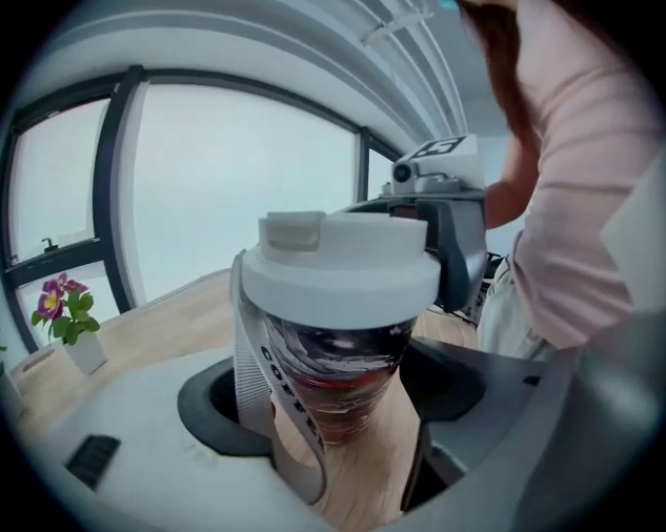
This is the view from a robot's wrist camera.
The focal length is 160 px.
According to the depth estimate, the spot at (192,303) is 313 millimeters from the camera.
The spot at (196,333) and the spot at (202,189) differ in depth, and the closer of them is the spot at (196,333).
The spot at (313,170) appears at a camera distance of 1013 millimeters.
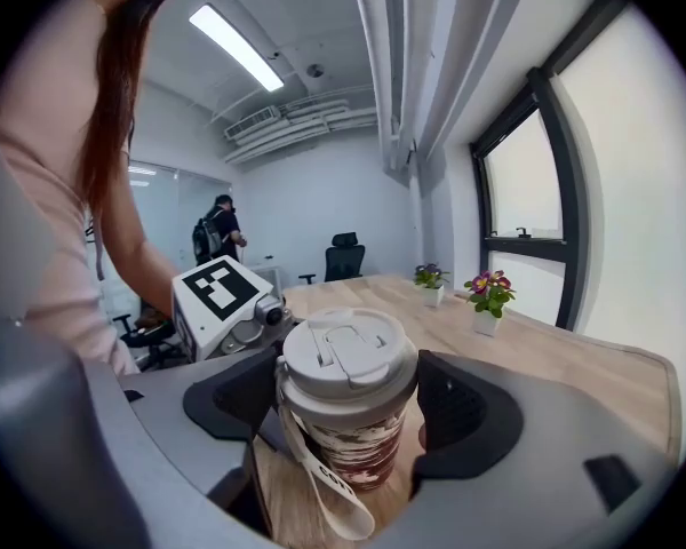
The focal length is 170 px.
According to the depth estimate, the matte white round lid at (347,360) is 78 millimeters from the camera.
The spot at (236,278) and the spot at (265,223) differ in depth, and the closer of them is the spot at (236,278).
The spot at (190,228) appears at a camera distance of 2100 millimeters.
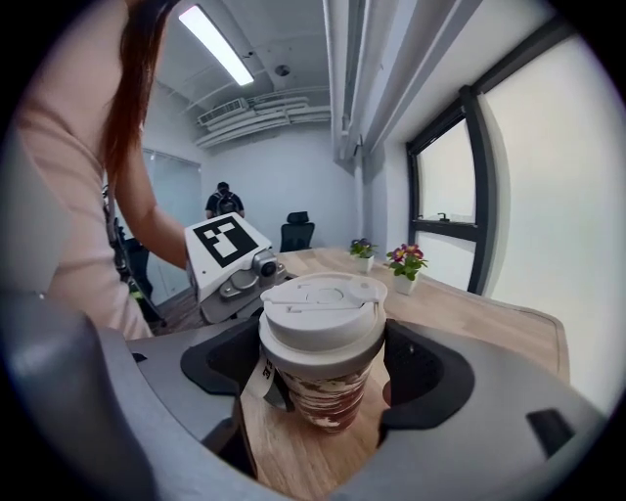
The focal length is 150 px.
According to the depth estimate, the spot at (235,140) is 2499 millimeters from the camera.
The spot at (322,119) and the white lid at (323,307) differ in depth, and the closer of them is the white lid at (323,307).
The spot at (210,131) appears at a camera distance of 2104 millimeters.
